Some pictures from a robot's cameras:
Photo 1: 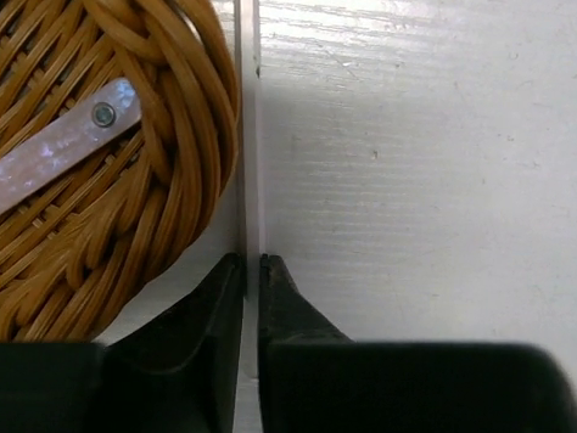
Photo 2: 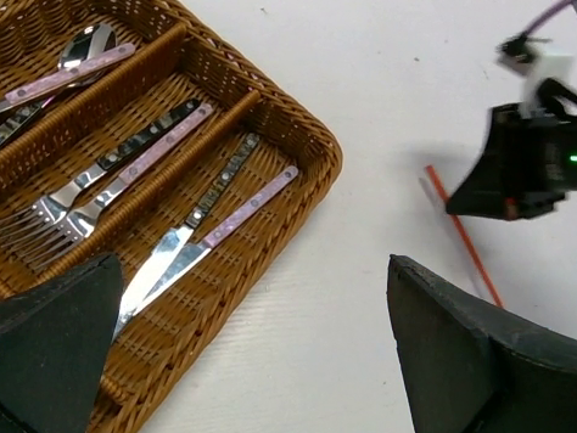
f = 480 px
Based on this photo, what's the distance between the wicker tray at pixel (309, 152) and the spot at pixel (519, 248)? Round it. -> 27 cm
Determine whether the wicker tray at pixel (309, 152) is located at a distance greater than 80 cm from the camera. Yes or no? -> no
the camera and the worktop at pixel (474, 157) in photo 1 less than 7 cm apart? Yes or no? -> no
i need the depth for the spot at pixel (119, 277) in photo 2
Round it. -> 15 cm
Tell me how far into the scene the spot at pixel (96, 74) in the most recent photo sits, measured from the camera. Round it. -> 40 cm
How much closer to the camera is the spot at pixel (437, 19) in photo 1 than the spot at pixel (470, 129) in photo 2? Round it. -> 46 cm
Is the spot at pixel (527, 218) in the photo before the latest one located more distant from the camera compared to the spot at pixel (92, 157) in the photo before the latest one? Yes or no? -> yes
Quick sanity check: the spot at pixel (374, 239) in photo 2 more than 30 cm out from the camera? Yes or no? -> yes
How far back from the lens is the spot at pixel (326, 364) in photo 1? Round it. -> 3 cm
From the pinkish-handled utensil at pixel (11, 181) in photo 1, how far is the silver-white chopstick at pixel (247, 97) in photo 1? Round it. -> 7 cm
